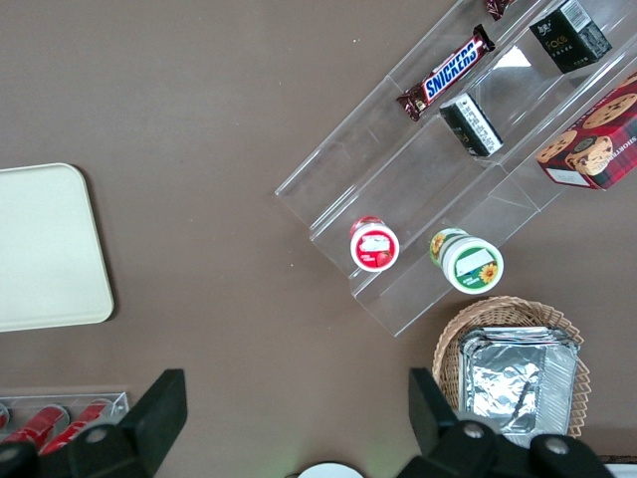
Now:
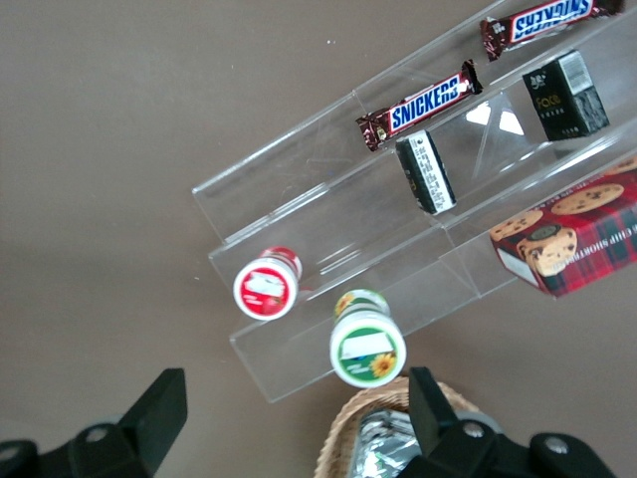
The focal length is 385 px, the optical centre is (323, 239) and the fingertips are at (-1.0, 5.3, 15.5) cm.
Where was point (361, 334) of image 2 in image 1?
[467, 254]
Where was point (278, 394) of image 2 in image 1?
[398, 329]
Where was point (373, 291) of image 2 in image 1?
[456, 227]
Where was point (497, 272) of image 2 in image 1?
[549, 187]
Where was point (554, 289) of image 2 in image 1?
[603, 183]
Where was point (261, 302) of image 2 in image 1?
[374, 258]
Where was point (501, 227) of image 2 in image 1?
[545, 151]
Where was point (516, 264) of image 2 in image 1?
[566, 175]
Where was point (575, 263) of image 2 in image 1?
[614, 159]
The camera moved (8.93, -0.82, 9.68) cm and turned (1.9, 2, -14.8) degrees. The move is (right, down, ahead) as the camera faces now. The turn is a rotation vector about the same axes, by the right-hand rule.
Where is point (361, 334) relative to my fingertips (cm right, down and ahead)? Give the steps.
In image 1: (467, 254)
Lens distortion: small
Corrected for the turn = (467, 254) rotated by (-1.9, -2, 14.8) degrees = (442, 301)
Disparity in x = 442 - 361 = 81 px
Pixels from centre = 442 - 323 = 119 px
Depth = (focal length * move right - pixels from centre * move ahead) / disparity = (385 * 8.93 - 119 * 9.68) / 81 = (3438.05 - 1151.92) / 81 = 2286.13 / 81 = 28.2 cm
Right of the camera = (x - centre x) * depth / focal length = (361 - 323) * 28.2 / 385 = 2.8 cm
Down from the camera = (y - centre y) * depth / focal length = (334 - 239) * 28.2 / 385 = 7.0 cm
Offset = (right, down, depth) - fingertips = (2.8, 7.0, 28.2) - (-1.0, 5.3, 15.5) = (3.8, 1.7, 12.7) cm
Is that point where the fingertips would close? no
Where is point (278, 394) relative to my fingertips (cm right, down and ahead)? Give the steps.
In image 1: (398, 329)
Lens distortion: small
Corrected for the turn = (398, 329) rotated by (-1.9, -2, 14.8) degrees = (358, 357)
Disparity in x = 358 - 278 = 80 px
Pixels from centre = 358 - 323 = 35 px
Depth = (focal length * move right - pixels from centre * move ahead) / disparity = (385 * 8.93 - 35 * 9.68) / 80 = (3438.05 - 338.8) / 80 = 3099.25 / 80 = 38.7 cm
Right of the camera ~ -4.6 cm
Down from the camera ~ 15.8 cm
Offset = (right, down, depth) - fingertips = (-4.6, 15.8, 38.7) - (-1.0, 5.3, 15.5) = (-3.6, 10.5, 23.2) cm
Is that point where the fingertips would close? no
